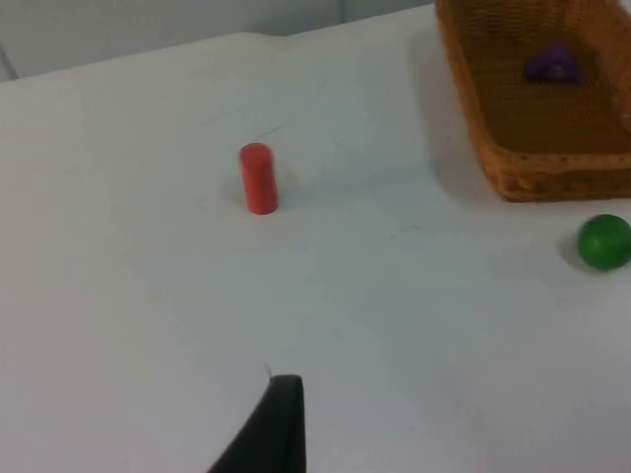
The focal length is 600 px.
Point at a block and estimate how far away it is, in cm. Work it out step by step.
Pixel: (553, 65)
Edge pixels: (553, 47), (553, 82)
Span in pixels = 82 - 47 = 35 px
Physical span ≈ 3.6 cm
Distance from the camera = focal length · physical span / span in pixels = 600 · 3.6 / 35 = 61.7 cm
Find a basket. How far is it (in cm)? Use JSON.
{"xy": [553, 178], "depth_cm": 51.1}
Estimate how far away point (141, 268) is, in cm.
50.7
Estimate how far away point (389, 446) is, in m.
0.404
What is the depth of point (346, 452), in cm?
40.2
